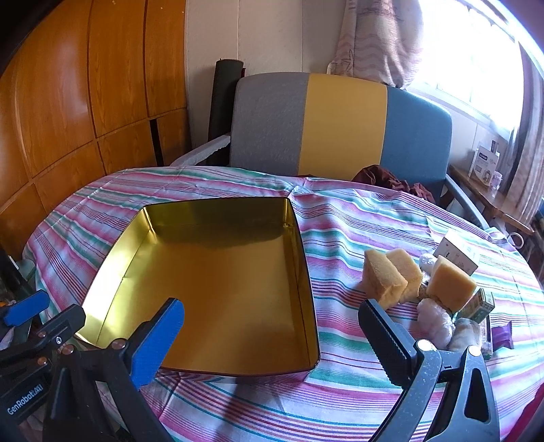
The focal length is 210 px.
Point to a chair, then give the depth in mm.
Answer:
(340, 126), 805 mm

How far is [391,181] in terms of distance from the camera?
1.959ft

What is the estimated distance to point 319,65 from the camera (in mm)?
845

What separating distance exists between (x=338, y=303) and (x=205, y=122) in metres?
1.439

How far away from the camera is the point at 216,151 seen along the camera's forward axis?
100.8 centimetres

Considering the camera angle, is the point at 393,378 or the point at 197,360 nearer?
the point at 393,378

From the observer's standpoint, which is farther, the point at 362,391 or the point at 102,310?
the point at 102,310

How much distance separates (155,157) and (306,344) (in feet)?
4.312

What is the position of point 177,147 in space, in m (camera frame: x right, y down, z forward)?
(-0.634, -0.616, 1.221)

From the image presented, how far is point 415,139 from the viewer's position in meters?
0.710

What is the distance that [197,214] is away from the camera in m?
0.362

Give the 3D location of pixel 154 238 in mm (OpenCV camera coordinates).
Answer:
(-216, 0, 346)

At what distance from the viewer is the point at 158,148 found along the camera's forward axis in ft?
3.521

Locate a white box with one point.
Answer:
[459, 255]

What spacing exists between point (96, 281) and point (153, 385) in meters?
0.155

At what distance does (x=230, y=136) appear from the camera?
997 mm

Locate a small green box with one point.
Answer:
(478,306)

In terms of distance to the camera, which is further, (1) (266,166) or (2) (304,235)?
(1) (266,166)

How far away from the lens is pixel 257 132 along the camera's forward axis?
37.00 inches

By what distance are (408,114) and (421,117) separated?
0.071 meters
